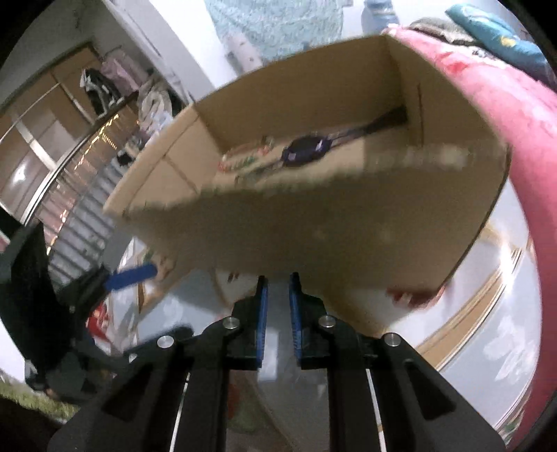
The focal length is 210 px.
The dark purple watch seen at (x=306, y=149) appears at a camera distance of 0.229 metres.
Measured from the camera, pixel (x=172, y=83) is 1.462 metres away.
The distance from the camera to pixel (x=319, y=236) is 0.085 metres.
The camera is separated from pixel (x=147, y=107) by 1.560 metres.
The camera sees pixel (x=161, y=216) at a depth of 0.112 metres.
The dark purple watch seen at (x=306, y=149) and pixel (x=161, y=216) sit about 0.176 metres from each other.
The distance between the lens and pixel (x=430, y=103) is 0.087 metres.
